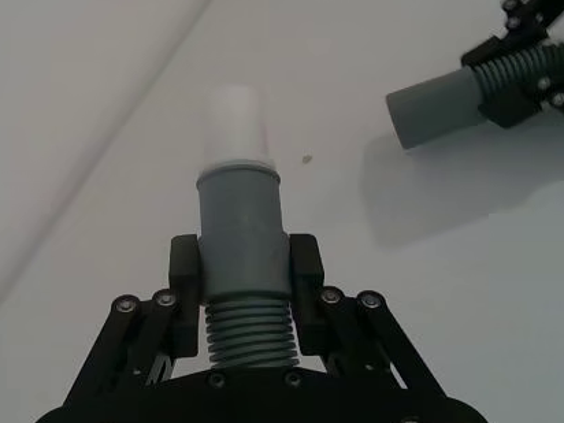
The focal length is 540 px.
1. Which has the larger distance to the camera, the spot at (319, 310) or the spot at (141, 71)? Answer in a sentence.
The spot at (141, 71) is deeper.
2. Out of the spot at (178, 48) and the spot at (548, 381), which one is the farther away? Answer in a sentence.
The spot at (178, 48), it's more distant.
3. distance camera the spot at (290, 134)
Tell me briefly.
Roughly 34.6 centimetres.
